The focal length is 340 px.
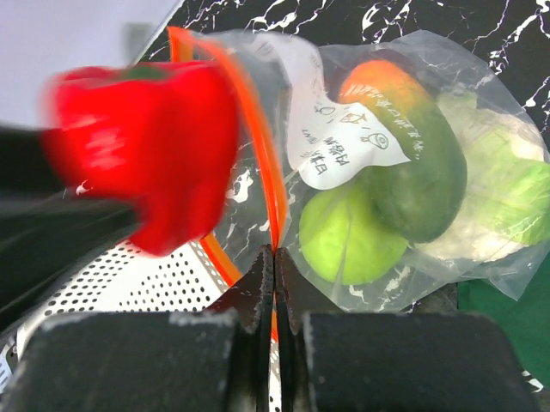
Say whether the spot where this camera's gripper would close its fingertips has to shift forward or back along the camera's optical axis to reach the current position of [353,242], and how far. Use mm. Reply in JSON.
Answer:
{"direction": "forward", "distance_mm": 73}

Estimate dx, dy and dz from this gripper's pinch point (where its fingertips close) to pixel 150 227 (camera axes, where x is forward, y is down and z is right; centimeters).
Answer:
(-0.4, -1.1, -5.3)

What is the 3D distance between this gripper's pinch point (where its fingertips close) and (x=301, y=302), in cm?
6.4

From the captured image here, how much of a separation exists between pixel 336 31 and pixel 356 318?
1.232 ft

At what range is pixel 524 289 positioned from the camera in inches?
9.84

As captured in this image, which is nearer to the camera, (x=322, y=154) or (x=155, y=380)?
(x=155, y=380)

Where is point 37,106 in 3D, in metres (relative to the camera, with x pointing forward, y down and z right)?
(0.461, -0.144, -0.334)

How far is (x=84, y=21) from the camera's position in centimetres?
42.2

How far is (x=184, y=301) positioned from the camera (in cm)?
37.8

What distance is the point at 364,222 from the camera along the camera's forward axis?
22.1cm

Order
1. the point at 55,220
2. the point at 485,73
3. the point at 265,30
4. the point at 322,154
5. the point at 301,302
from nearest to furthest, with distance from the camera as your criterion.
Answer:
1. the point at 301,302
2. the point at 55,220
3. the point at 322,154
4. the point at 485,73
5. the point at 265,30

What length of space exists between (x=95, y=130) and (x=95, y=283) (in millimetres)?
324

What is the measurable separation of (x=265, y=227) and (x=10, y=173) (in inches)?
9.37

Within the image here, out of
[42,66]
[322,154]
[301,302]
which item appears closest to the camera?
[301,302]

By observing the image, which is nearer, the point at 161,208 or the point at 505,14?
the point at 161,208

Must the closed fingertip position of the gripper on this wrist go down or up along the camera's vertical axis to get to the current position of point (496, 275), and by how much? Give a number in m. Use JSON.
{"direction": "down", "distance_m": 0.031}

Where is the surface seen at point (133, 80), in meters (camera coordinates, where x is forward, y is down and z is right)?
(0.124, -0.048, -0.054)

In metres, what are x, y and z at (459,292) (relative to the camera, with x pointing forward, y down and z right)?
(0.279, 0.069, 0.151)

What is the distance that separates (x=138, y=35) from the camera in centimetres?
45.9

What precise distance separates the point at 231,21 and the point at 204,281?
30.5 cm

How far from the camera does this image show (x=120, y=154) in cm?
12.4

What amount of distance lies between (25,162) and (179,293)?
260 millimetres

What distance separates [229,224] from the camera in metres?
0.372

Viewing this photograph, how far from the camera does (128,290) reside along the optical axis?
1.335ft

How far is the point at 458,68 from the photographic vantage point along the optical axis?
0.974 ft

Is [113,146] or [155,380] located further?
[113,146]

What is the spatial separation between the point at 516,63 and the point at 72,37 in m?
0.500
